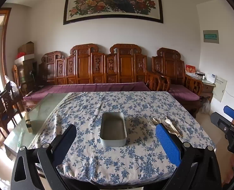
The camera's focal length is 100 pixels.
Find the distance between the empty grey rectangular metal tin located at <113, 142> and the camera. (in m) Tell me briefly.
Estimated at 0.39 m.
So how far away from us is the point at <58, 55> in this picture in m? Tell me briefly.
Approximately 1.46 m.
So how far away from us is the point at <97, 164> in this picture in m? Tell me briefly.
Roughly 0.32 m from the viewpoint.
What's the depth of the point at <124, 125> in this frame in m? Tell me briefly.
0.51 m from the camera.
